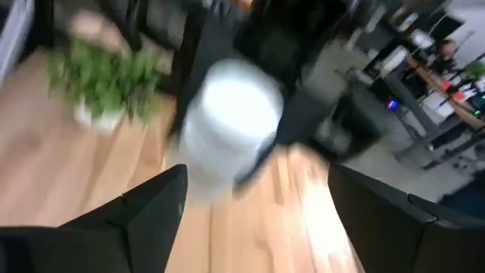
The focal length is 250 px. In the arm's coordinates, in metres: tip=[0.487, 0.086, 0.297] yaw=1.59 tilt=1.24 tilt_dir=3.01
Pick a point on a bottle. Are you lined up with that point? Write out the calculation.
Bottle: pixel (226, 130)
Where the gripper would land, going straight down: below the picture
Error right in the picture ~ -0.025 m
Error up in the picture ~ -0.002 m
Picture right, in the arm's axes = (cos(yaw), sin(yaw)) = (cos(1.59), sin(1.59)) = (-0.019, 1.000)
Picture up, in the arm's axes = (-sin(yaw), cos(yaw)) = (-1.000, -0.019)
Move = error right * picture right + error up * picture up = -0.025 * (-0.019, 1.000) + (-0.002) * (-1.000, -0.019) = (0.002, -0.025) m
New position = tip + move = (0.487, 0.086) + (0.002, -0.025) = (0.489, 0.061) m
Distance to move = sqrt(0.002**2 + (-0.025)**2) = 0.025 m
Lined up (within 0.02 m)? 0.025 >= 0.02, so no
